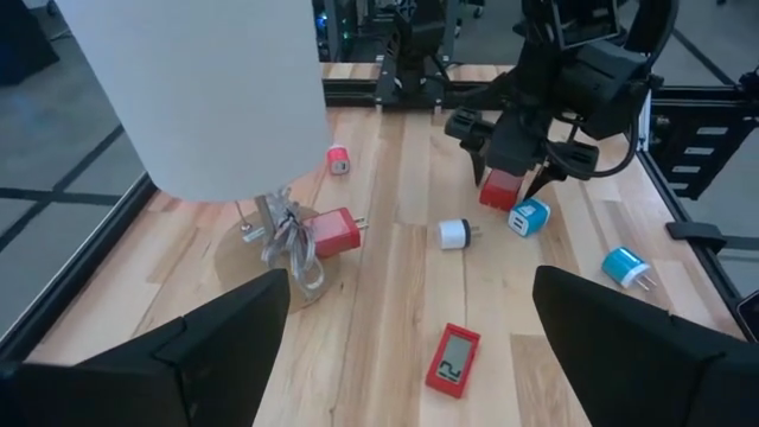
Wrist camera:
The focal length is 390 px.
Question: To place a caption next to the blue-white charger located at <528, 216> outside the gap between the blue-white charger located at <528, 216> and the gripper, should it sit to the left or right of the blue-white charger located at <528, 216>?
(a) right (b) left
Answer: (a)

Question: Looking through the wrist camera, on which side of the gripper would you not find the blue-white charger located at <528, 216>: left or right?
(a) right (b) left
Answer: (b)

